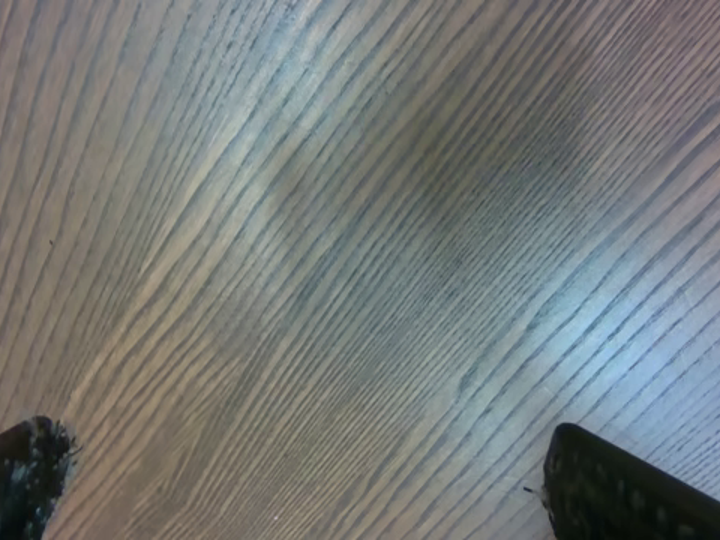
I want the one farther from the camera, the spot at <144, 455> or the spot at <629, 213>.
Options: the spot at <629, 213> | the spot at <144, 455>
the spot at <144, 455>
I want the one farther from the camera, the spot at <333, 488> or the spot at <582, 296>.
Options: the spot at <333, 488> | the spot at <582, 296>
the spot at <333, 488>
For this image, determine the depth of the spot at <710, 245>.
Options: 0.451 m | 0.233 m
0.233 m
